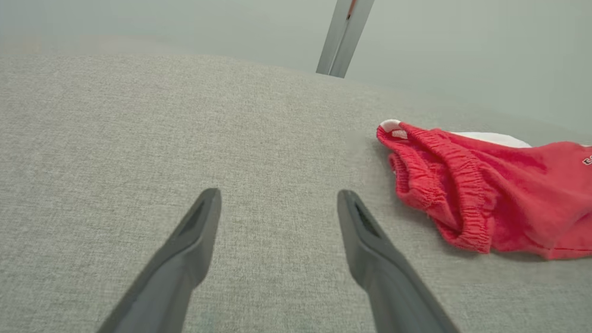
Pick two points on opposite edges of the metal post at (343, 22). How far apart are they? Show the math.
Real span ≈ 7.6 cm
Edge pixels: (331, 19), (362, 29)
Apparent span = √((362 − 331)² + (29 − 19)²) = 33 px
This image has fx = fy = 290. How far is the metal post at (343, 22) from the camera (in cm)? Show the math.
Distance from the camera = focal length × real span ÷ apparent span = 290 × 7.6 ÷ 33 = 66.8 cm
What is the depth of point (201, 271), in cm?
8.4
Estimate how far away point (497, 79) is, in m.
0.739
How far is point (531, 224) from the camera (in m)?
0.193
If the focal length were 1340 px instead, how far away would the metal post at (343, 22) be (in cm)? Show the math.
Distance from the camera = focal length × real span ÷ apparent span = 1340 × 7.6 ÷ 33 = 308.6 cm
